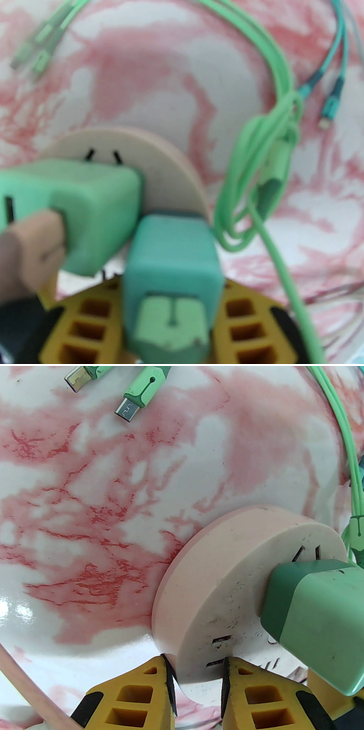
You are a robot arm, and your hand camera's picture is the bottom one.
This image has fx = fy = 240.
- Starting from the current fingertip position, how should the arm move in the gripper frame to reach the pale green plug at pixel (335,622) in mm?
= 42 right, then 39 up, then 22 back
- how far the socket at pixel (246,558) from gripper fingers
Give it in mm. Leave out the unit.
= 52
